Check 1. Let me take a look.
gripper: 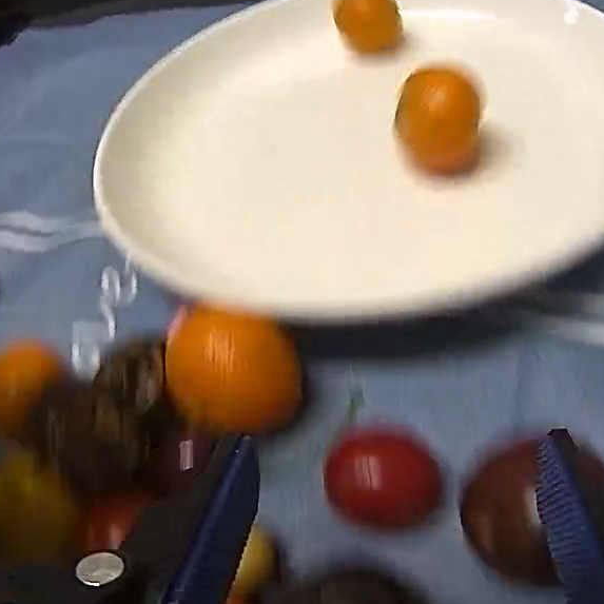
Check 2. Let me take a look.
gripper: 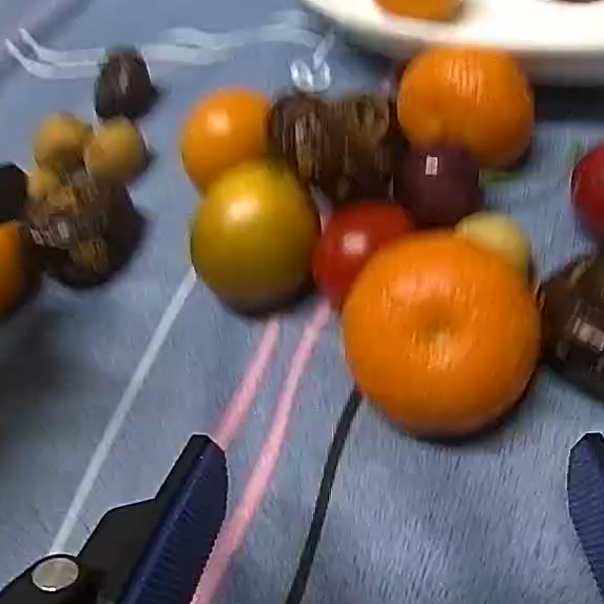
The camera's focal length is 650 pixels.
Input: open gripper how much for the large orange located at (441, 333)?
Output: Close to 0.043 m.
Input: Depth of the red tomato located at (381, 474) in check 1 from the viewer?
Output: About 0.163 m.
